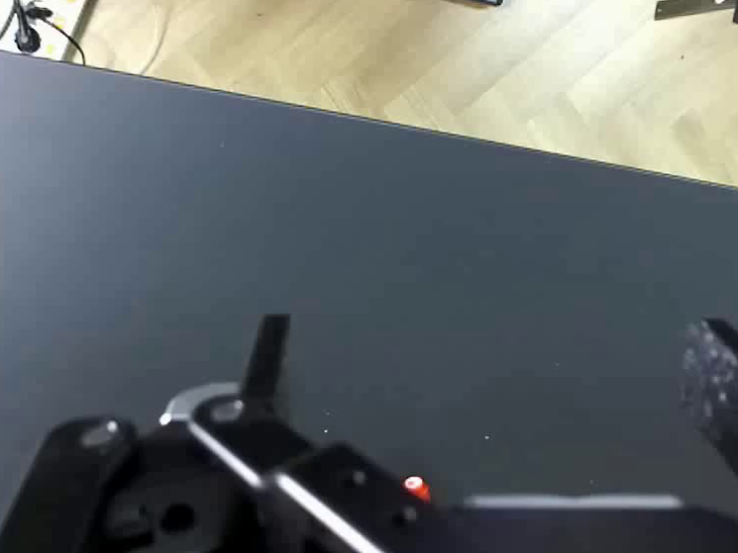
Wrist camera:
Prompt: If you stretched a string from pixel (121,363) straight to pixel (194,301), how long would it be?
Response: A string stretched from pixel (121,363) to pixel (194,301) would measure 6.1cm.

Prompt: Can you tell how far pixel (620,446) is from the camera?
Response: By my estimate, pixel (620,446) is 57.1cm from the camera.

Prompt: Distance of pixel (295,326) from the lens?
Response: By my estimate, pixel (295,326) is 48.2cm from the camera.

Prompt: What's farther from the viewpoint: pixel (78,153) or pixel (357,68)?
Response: Depth comparison of pixel (78,153) and pixel (357,68): the farther is pixel (357,68).

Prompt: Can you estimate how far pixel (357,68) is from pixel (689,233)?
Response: The actual distance between pixel (689,233) and pixel (357,68) is close to 79.6cm.

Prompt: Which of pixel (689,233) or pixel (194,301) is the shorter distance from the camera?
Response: Comparing how far pixel (689,233) and pixel (194,301) are from the camera, the nearer is pixel (194,301).

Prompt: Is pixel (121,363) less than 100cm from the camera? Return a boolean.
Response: true

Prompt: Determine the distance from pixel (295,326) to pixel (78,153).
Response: Measured point to point, pixel (295,326) and pixel (78,153) are 17.2cm apart.

